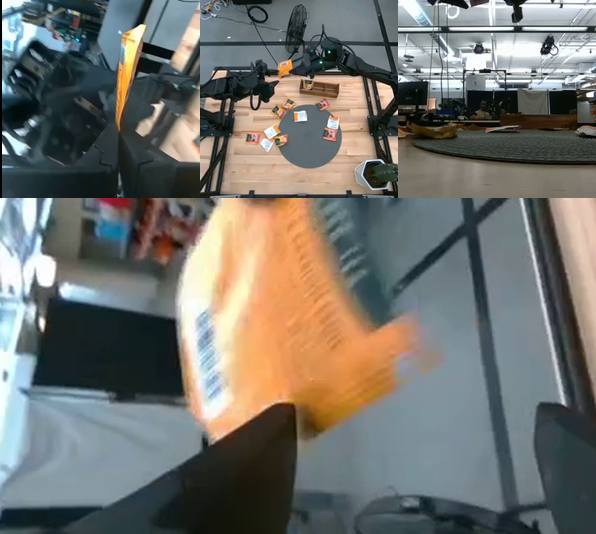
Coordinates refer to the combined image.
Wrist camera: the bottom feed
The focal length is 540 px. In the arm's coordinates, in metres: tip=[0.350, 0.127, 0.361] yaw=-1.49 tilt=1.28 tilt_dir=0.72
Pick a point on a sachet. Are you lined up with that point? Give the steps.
Sachet: pixel (293, 306)
Going straight down, the gripper lands at: (420, 430)
Error right in the picture ≈ 0.001 m
Error up in the picture ≈ 0.021 m
Picture right, in the arm's axes = (cos(yaw), sin(yaw)) = (cos(-1.49), sin(-1.49)) = (0.081, -0.997)
Picture up, in the arm's axes = (-sin(yaw), cos(yaw)) = (0.997, 0.081)
Move = error right · picture right + error up · picture up = 0.001 · (0.081, -0.997) + 0.021 · (0.997, 0.081) = (0.021, 0.001) m
New position = tip + move = (0.350, 0.127) + (0.021, 0.001) = (0.371, 0.128) m
Length of the move = √(0.021² + 0.001²) = 0.021 m
Lined up (within 0.02 m)? 0.021 ≥ 0.02, so no
